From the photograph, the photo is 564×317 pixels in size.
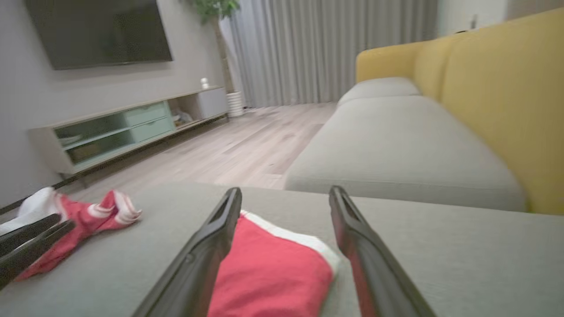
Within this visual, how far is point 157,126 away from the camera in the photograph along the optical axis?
85.03 inches

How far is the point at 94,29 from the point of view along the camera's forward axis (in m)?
1.804

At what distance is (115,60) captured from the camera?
199.3cm

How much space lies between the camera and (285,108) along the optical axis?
365.0cm

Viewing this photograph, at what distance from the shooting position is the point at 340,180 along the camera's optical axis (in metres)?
0.551

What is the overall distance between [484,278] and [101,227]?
582 mm

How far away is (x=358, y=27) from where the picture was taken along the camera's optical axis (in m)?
2.995

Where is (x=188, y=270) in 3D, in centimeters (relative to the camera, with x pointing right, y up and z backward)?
(-2.8, -2.8, -6.5)

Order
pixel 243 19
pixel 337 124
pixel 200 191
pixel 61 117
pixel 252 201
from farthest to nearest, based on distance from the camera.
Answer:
pixel 243 19 > pixel 61 117 > pixel 337 124 > pixel 200 191 > pixel 252 201

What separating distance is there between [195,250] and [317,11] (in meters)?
3.887

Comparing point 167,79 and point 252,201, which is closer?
point 252,201

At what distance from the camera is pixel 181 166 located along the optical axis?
70.56 inches

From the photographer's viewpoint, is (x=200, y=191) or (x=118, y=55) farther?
(x=118, y=55)

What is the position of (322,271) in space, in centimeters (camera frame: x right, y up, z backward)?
(4.1, -9.7, -22.0)

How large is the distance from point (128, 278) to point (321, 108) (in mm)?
3160

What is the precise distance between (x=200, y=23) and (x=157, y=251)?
11.880 feet

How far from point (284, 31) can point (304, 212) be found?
3.781m

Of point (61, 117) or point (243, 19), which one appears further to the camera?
point (243, 19)

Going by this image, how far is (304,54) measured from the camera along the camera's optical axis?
3399 millimetres

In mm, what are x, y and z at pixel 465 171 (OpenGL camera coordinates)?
(412, 11, -477)

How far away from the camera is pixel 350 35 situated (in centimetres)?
306.3

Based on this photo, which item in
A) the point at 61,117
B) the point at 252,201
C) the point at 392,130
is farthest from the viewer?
the point at 61,117

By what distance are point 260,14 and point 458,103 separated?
3472 millimetres
